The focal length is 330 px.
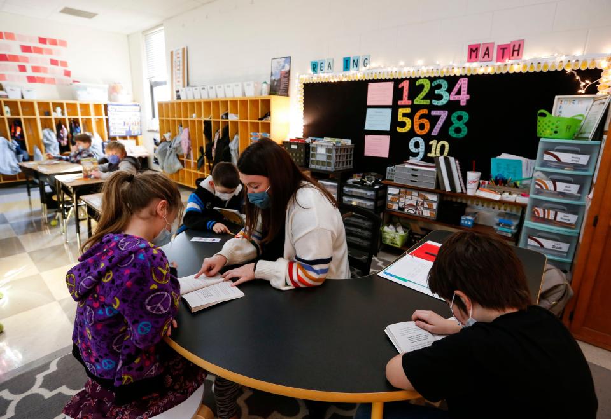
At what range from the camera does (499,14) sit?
104 inches

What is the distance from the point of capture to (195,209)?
218 centimetres

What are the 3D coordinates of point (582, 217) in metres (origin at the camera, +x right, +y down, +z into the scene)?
(1.90, 0.06, 2.30)

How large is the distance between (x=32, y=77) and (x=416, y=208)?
7518 millimetres

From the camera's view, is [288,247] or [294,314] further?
[288,247]

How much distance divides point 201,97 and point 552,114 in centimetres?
465

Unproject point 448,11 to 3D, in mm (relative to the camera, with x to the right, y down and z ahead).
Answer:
(1225, -1697, 2863)

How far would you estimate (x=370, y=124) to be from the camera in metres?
3.54

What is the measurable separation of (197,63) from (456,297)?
5.85 m

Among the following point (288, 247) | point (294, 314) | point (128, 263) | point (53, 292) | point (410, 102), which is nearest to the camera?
point (128, 263)

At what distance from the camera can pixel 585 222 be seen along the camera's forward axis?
2.05 m

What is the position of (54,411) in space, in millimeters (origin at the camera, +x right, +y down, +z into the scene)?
(-1200, 964, 1596)

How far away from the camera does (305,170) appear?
12.1ft

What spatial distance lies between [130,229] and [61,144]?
706 centimetres

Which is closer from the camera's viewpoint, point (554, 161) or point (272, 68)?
point (554, 161)

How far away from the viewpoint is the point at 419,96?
3139mm

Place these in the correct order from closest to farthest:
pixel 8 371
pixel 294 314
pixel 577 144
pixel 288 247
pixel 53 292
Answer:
pixel 294 314 < pixel 288 247 < pixel 8 371 < pixel 577 144 < pixel 53 292

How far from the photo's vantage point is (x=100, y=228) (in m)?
1.10

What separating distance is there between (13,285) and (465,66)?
13.8 ft

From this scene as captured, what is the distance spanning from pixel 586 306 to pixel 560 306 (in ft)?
0.53

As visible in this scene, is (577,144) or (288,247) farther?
(577,144)

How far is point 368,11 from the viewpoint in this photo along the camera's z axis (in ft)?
11.0

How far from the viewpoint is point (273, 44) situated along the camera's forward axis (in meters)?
4.34
